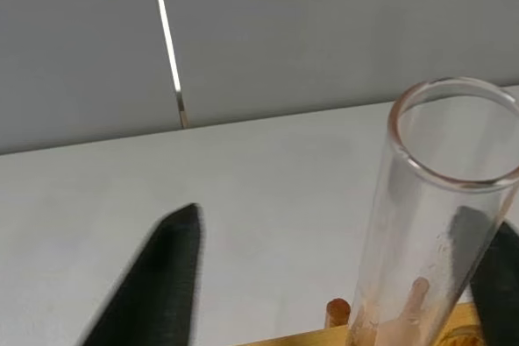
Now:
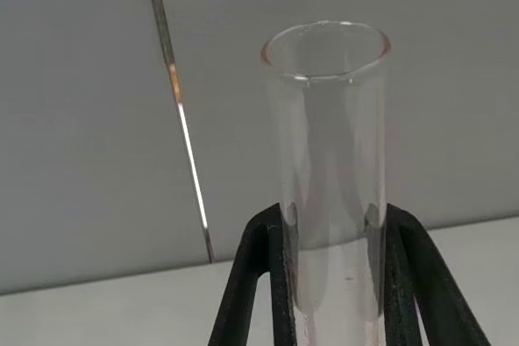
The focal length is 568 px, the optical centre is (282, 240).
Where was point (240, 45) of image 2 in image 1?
out of view
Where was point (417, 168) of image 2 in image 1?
[430, 9]
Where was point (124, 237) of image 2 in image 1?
[80, 90]
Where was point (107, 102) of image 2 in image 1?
out of view
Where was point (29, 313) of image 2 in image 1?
out of view
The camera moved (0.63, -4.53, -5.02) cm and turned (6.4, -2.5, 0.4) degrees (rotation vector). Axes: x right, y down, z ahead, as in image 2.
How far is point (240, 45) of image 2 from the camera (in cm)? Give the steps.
In image 1: out of view, so can't triangulate
Depth by eye ≈ 28.4 cm
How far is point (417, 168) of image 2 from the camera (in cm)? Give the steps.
In image 1: (430, 9)
Lens distortion: small
Corrected for the turn = (430, 9) rotated by (-6.4, 2.5, -0.4) degrees = (449, 77)
Shift in y = 77 - 168 = -91 px
Pixels from centre = 77 - 240 = -163 px
Depth = (focal length · move down - pixels from centre · move ahead) / shift = (568 · (-4.53) - (-163) · (-5.02)) / (-91) = (-2573.04 - 818.26) / (-91) = -3391.3 / (-91) = 37.3 cm
